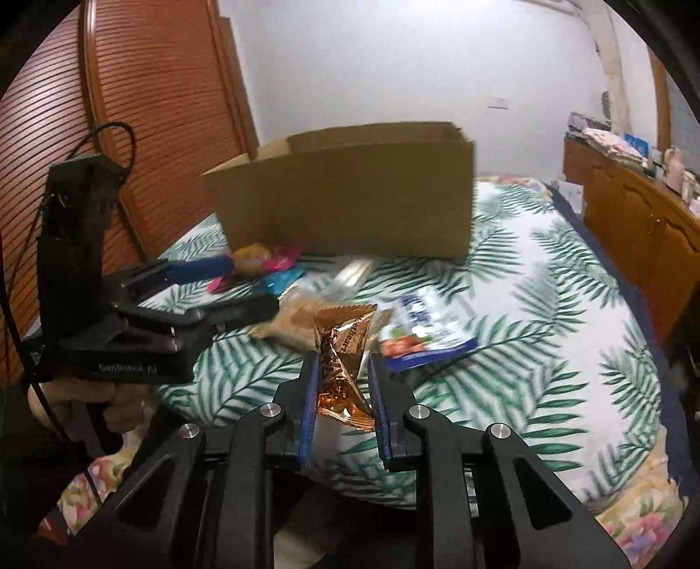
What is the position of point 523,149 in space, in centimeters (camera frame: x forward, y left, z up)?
(153.3, -139.4, 108.8)

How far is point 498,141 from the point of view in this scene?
156.6 centimetres

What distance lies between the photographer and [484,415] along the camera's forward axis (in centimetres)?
13.7

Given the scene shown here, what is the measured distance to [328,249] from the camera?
0.306 m

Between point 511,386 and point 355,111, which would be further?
point 355,111

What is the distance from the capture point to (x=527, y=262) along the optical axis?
24.2 cm

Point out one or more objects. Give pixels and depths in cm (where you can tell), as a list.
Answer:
- slatted wooden door (131,110)
- wooden sideboard (635,206)
- copper foil snack packet (344,363): 11.4 cm
- blue-and-white snack bag (425,333): 17.9 cm

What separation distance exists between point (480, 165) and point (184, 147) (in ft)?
6.488

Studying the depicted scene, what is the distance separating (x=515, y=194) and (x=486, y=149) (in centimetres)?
173.7

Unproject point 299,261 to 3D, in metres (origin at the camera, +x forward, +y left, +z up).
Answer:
(0.312, 0.052, 0.034)

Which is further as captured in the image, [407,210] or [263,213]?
[263,213]

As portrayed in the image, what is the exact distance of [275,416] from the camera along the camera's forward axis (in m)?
0.073

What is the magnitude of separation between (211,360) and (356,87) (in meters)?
2.105

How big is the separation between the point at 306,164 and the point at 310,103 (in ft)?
6.688

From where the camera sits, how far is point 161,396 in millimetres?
190

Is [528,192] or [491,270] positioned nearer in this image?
[491,270]

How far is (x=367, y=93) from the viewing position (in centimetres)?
160.5

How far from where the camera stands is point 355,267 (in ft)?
0.849
